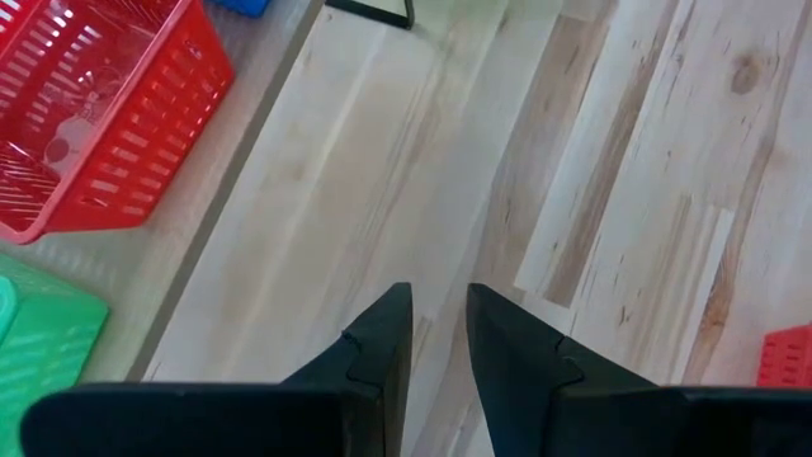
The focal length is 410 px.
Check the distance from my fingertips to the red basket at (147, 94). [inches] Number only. 5.3
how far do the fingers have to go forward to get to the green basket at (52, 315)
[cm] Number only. 3.5
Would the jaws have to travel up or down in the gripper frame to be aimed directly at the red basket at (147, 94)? up
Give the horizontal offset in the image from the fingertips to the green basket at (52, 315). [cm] 14.4 left
